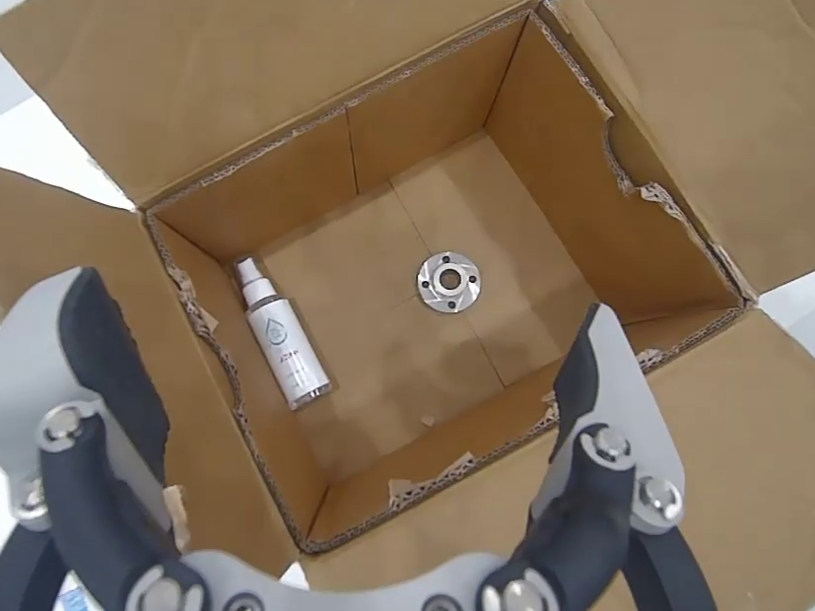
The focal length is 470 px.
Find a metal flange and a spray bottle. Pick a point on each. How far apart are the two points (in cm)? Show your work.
Metal flange: at (448, 282), depth: about 42.7 cm
Spray bottle: at (287, 353), depth: about 39.2 cm
Gap across the image: about 15.4 cm
Depth gap = 42.7 - 39.2 = 3.5 cm
Distance = sqrt(gap across the image^2 + depth gap^2) = sqrt(15.4^2 + 3.5^2) = 15.8 cm
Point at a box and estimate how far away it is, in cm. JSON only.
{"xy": [287, 19], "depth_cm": 25.8}
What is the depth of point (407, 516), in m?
0.248
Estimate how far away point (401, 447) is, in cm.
40.9
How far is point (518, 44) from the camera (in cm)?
33.7
